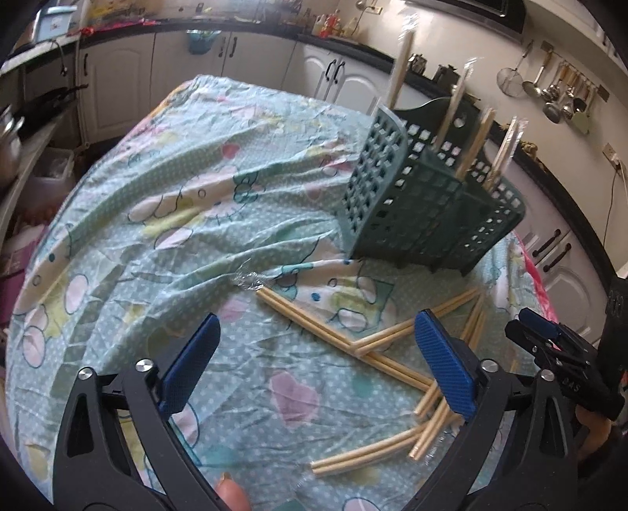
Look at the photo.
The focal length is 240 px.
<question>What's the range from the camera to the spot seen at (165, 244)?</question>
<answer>16.2 centimetres</answer>
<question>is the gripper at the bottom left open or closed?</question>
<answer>it's open</answer>
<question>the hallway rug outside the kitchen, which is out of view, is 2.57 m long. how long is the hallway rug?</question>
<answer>the hallway rug is 2.57 m long.</answer>
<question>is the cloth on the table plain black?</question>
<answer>no, it's light blue with a colourful cartoon pattern.</answer>
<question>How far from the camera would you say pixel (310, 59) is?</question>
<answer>103.0 centimetres</answer>
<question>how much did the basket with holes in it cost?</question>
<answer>can't tell from the photo</answer>
